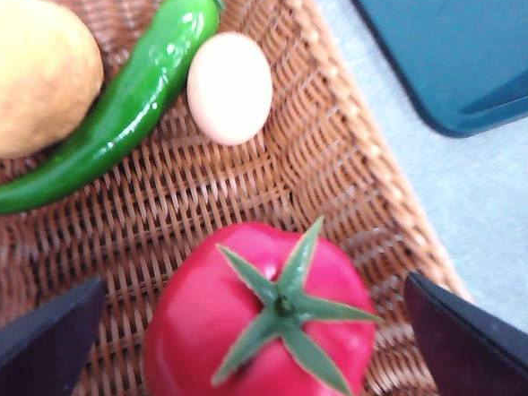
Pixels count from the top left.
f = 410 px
From the wrist camera view, how far is the tomato at pixel column 263, row 327 from the fingertips (millimeters)? Number only.
Answer:
12
